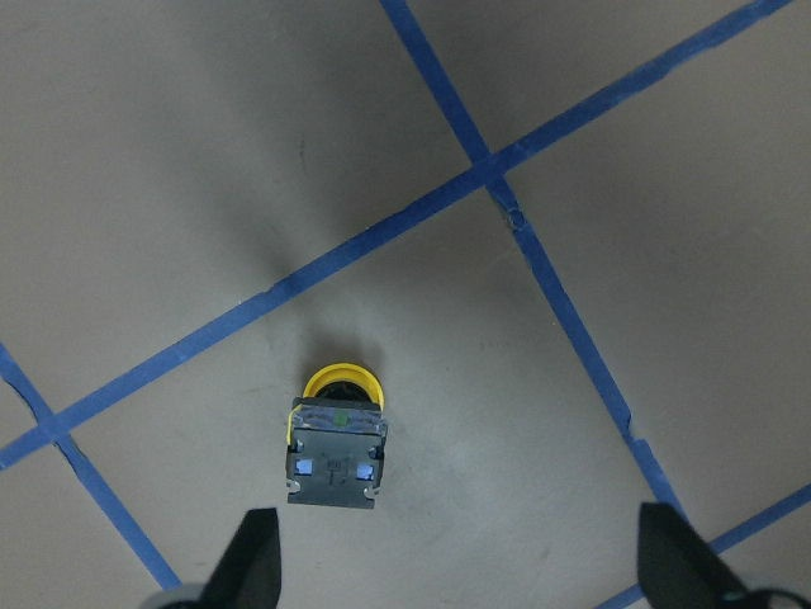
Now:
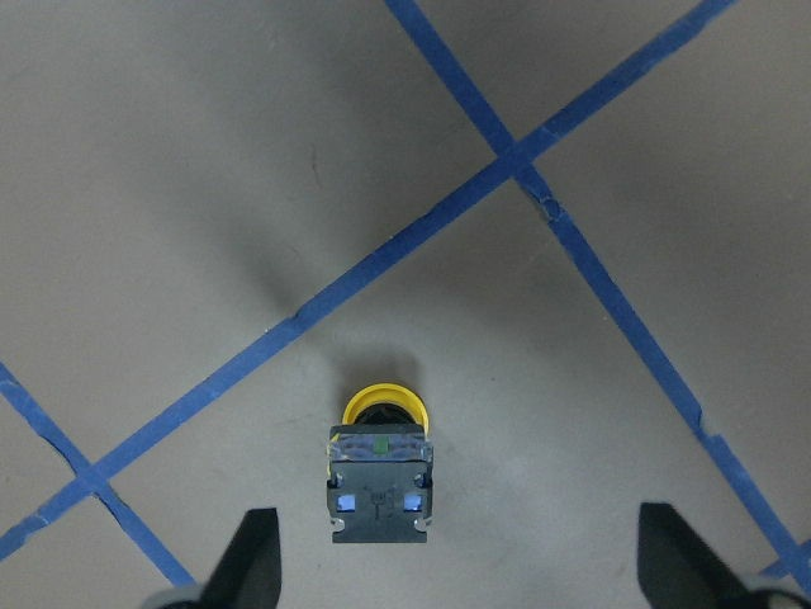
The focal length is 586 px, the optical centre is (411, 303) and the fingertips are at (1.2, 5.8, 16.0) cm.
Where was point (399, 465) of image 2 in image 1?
[356, 436]
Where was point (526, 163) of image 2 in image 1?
[498, 174]
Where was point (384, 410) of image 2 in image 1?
[345, 387]
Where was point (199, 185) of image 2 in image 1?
[190, 158]
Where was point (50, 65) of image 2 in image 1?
[56, 24]
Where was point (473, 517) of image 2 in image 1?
[415, 495]
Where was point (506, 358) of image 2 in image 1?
[460, 351]
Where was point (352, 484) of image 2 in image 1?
[311, 450]
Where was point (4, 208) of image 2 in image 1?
out of view
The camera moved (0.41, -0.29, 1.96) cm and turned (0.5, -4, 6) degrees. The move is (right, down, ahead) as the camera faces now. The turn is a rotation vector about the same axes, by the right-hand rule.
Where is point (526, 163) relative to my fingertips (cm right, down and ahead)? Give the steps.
Same point in image 1: (498, 174)
Lens distortion: small
With the camera's turn undone = (498, 174) rotated by (-0.5, 4, -6) degrees = (526, 167)
Disparity in y = 167 - 163 = 4 px, too small to triangulate
Depth ≈ 25.4 cm
Right of the camera = (x - centre x) * depth / focal length = (526 - 411) * 25.4 / 586 = 5.0 cm
Down from the camera = (y - centre y) * depth / focal length = (163 - 303) * 25.4 / 586 = -6.1 cm
Offset = (right, down, depth) - fingertips = (5.0, -6.1, 25.4) - (1.2, 5.8, 16.0) = (3.8, -11.9, 9.4) cm
Between the fingers? no
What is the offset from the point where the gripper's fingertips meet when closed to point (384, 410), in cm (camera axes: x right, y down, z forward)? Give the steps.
Same point in image 1: (345, 387)
Lens distortion: small
With the camera's turn undone = (345, 387) rotated by (-0.5, 4, -6) degrees = (395, 396)
Disparity in y = 396 - 410 = -14 px
Pixels from centre = 396 - 303 = 93 px
Depth = (focal length * move down - pixels from centre * move ahead) / disparity = (586 * (-0.29) - 93 * 1.96) / (-14) = (-169.94 - 182.28) / (-14) = -352.22 / (-14) = 25.2 cm
Right of the camera = (x - centre x) * depth / focal length = (384 - 411) * 25.2 / 586 = -1.2 cm
Down from the camera = (y - centre y) * depth / focal length = (410 - 303) * 25.2 / 586 = 4.6 cm
Offset = (right, down, depth) - fingertips = (-1.2, 4.6, 25.2) - (1.2, 5.8, 16.0) = (-2.4, -1.2, 9.2) cm
Between the fingers? no
